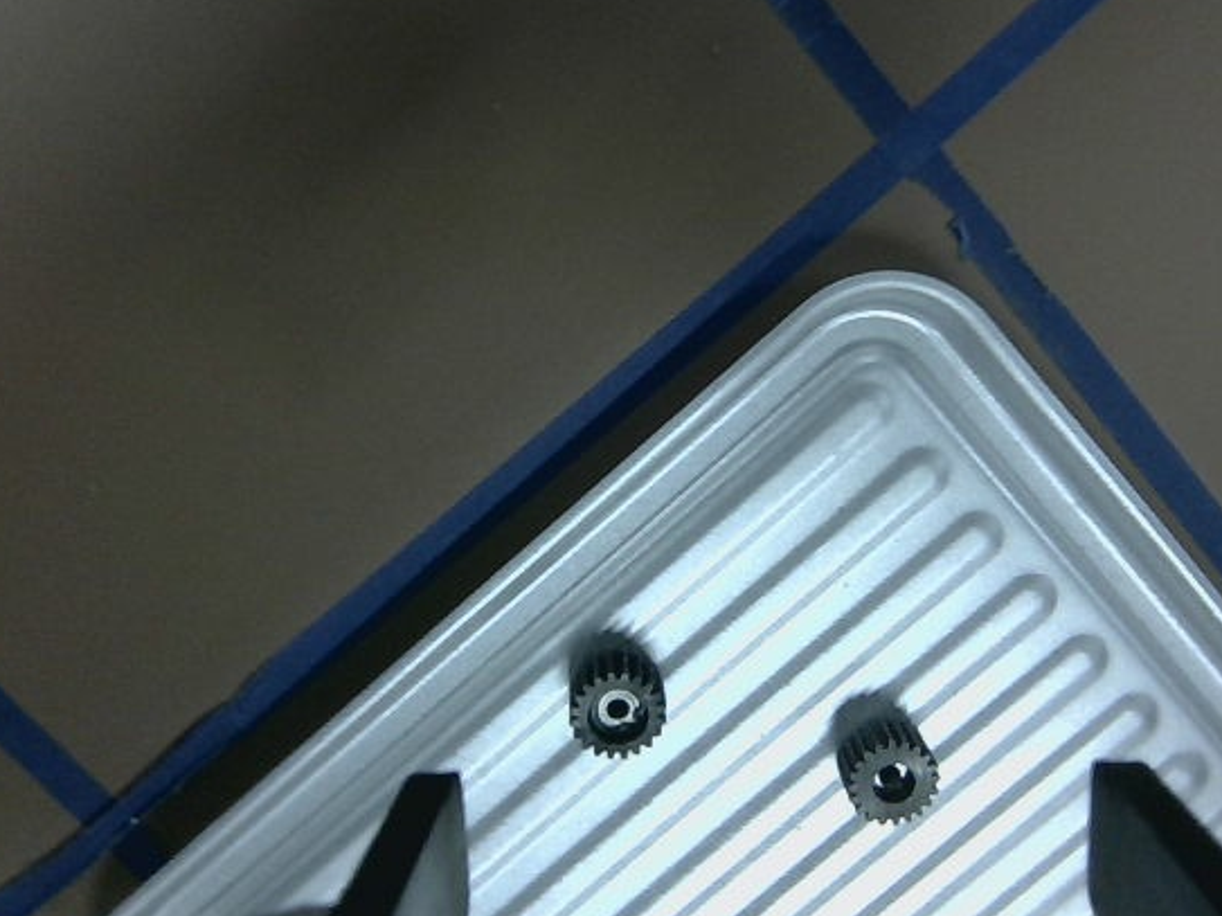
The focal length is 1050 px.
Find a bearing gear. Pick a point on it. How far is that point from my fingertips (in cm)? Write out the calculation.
Where the fingertips would meet: pixel (770, 793), depth ≈ 16.0 cm
Bearing gear: pixel (615, 685), depth ≈ 23.2 cm
Ahead = object depth - fingertip depth = 23.2 - 16.0 = 7.2 cm
Right of the fingertips ≈ -2.9 cm
Down from the fingertips ≈ 0.2 cm
Straight-line distance = √(ahead² + right² + down²) = √(7.2² + (-2.9)² + 0.2²) = 7.8 cm
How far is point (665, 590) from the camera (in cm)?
24.2
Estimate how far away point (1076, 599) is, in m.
0.247
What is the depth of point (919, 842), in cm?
25.4
